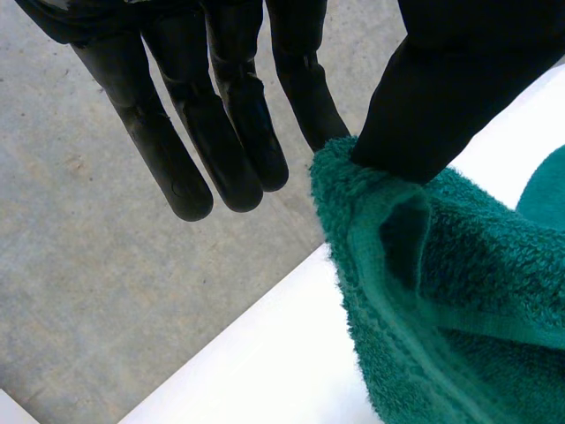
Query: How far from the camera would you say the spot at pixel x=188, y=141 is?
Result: Roughly 26 in from the viewpoint.
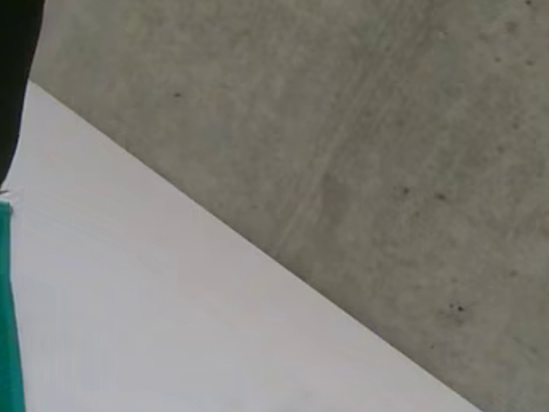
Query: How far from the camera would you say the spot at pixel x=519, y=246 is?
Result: Roughly 24 in from the viewpoint.
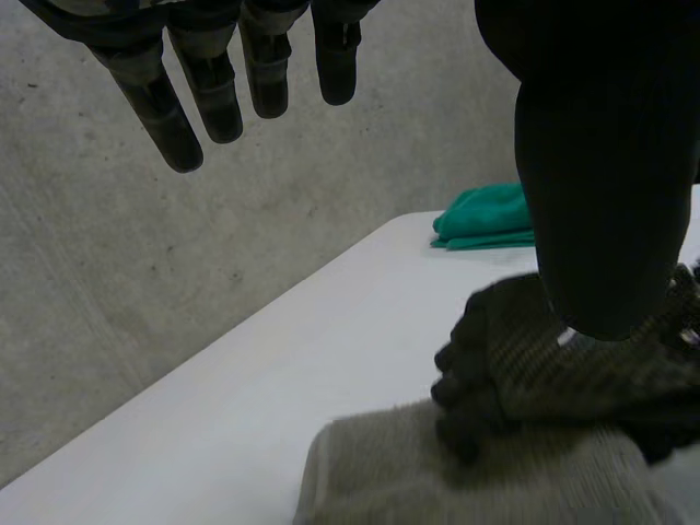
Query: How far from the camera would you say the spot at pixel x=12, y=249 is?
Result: Roughly 21 in from the viewpoint.
